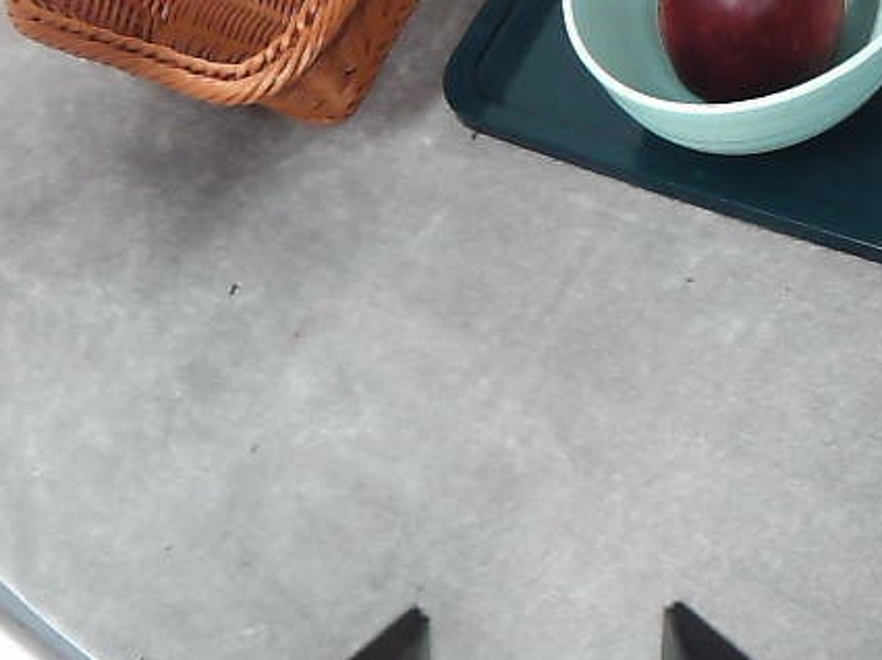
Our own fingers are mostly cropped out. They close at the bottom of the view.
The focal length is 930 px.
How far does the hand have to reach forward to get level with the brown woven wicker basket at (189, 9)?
approximately 39.9 centimetres

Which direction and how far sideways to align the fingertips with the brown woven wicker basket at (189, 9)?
17.3 centimetres left

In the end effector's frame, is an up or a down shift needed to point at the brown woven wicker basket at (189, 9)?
up

